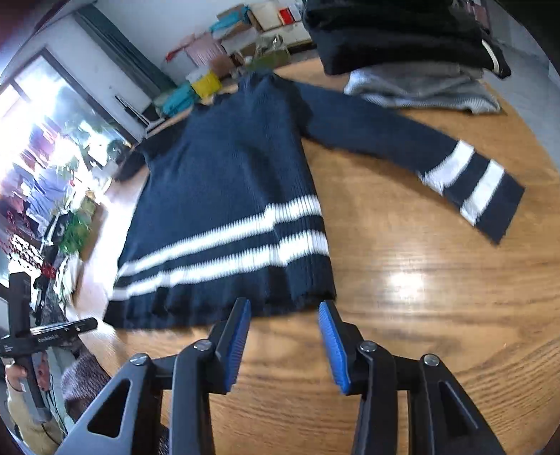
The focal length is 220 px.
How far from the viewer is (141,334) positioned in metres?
0.186

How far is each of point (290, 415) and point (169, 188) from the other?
313 mm

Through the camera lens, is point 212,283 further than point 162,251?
No

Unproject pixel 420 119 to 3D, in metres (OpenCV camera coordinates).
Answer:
(0.153, -0.123, 0.183)

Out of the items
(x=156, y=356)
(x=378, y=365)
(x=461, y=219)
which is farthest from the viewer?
(x=156, y=356)

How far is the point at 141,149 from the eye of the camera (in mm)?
402

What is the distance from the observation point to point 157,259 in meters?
0.227

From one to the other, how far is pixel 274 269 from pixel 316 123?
174 millimetres

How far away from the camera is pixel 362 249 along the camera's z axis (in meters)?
0.144

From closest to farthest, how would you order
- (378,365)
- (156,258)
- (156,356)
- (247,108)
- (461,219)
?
(378,365)
(461,219)
(156,356)
(156,258)
(247,108)

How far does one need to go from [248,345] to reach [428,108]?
30.5 cm

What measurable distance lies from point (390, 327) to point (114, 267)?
0.400 meters

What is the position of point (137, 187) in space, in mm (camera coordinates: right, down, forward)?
(-318, -96, 409)

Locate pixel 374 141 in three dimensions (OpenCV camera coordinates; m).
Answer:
(0.087, -0.081, 0.179)

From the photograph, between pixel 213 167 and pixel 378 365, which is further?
pixel 213 167

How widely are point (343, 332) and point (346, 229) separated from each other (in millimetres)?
89

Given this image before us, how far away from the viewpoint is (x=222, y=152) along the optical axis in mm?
270

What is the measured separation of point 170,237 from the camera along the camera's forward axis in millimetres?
236

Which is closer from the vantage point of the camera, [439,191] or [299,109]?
[439,191]

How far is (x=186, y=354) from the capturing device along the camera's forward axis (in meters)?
0.064

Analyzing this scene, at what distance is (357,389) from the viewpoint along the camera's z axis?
5.7cm

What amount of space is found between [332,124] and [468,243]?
18.0 cm

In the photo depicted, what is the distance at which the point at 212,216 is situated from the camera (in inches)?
8.55
